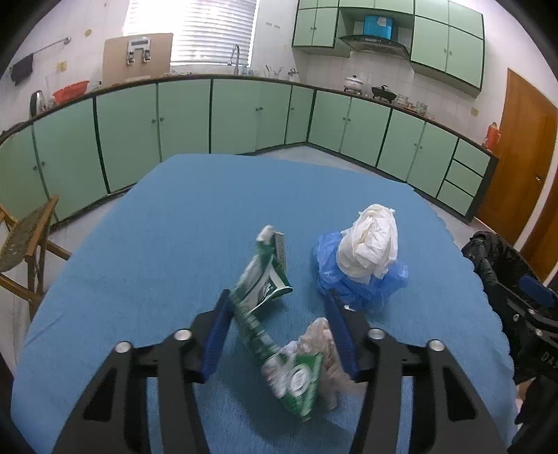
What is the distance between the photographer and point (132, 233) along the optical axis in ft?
0.693

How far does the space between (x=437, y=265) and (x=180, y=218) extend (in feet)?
1.113

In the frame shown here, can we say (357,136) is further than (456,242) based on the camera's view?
Yes

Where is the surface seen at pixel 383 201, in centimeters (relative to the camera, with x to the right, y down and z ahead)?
(18.5, -6.6, 34.8)

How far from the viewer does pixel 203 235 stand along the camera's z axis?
225 mm

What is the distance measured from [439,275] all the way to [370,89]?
2692 millimetres

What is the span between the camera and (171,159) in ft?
1.307

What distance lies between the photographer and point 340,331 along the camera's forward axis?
85 mm

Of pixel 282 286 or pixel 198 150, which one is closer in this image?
pixel 282 286

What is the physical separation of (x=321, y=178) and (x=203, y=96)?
137.8 centimetres

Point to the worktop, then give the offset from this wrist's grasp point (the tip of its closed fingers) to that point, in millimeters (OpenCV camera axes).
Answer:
(157,227), offset (-146, -47, 94)

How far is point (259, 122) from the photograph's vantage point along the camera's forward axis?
1.734 m

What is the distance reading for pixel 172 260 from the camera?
7.51 inches

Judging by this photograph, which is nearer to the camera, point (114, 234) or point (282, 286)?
point (282, 286)

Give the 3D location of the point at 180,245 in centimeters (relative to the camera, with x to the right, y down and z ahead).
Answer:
(-10.4, 0.8, 20.8)

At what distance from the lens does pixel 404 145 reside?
5.480ft

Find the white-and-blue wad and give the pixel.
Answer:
(366, 258)

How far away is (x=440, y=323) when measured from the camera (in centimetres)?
16.1

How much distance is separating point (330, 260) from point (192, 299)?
0.120 meters

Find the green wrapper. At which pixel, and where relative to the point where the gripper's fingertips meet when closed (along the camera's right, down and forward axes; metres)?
(253,330), offset (-0.014, 0.014, -0.024)
